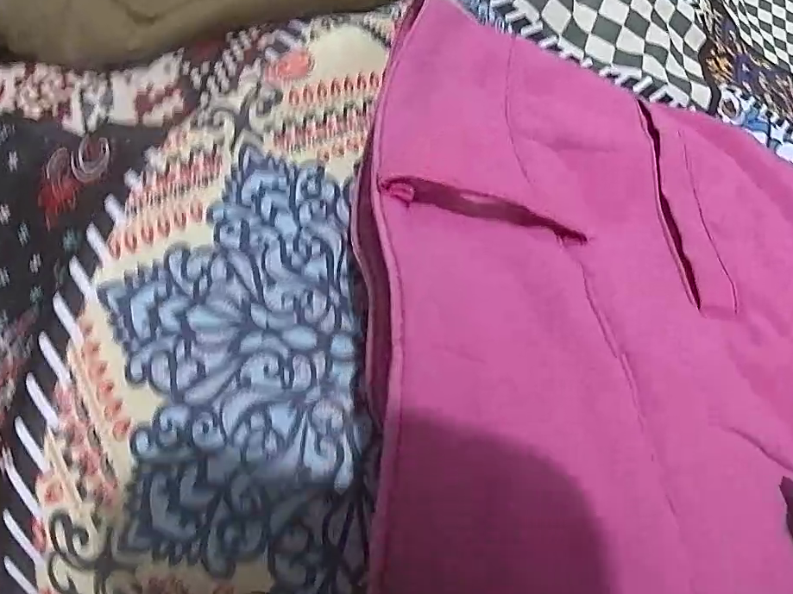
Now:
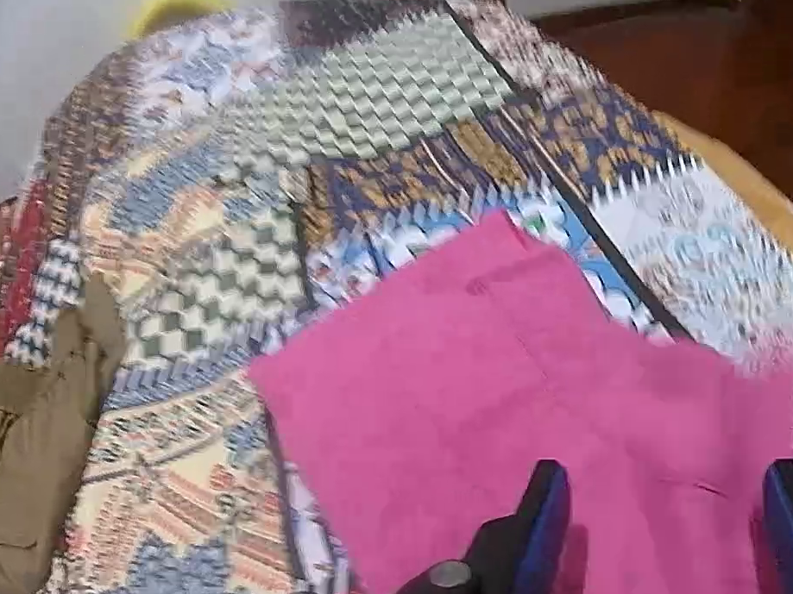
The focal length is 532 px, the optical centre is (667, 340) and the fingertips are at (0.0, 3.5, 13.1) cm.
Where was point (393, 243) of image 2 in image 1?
[781, 143]
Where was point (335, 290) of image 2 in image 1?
[729, 134]
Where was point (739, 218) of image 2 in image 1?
out of view
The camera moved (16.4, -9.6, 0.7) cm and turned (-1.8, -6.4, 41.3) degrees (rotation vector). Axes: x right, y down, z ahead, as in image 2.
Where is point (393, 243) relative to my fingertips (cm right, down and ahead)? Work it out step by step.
Same point in image 1: (781, 143)
Lens distortion: too large to triangulate
Depth by eye ~ 28.2 cm
Right of the camera ~ -16.2 cm
Down from the camera ~ -5.8 cm
Offset = (right, down, depth) - fingertips = (-16.2, -5.8, 28.2) - (0.0, 3.5, 13.1) = (-16.2, -9.3, 15.1) cm
Between the fingers? no
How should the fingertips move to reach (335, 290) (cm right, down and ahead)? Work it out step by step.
Same point in image 1: (729, 134)
Lens distortion: too large to triangulate
Depth by eye ~ 25.7 cm
Right of the camera ~ -18.8 cm
Down from the camera ~ -2.8 cm
Offset = (right, down, depth) - fingertips = (-18.8, -2.8, 25.7) - (0.0, 3.5, 13.1) = (-18.8, -6.3, 12.6) cm
Between the fingers? no
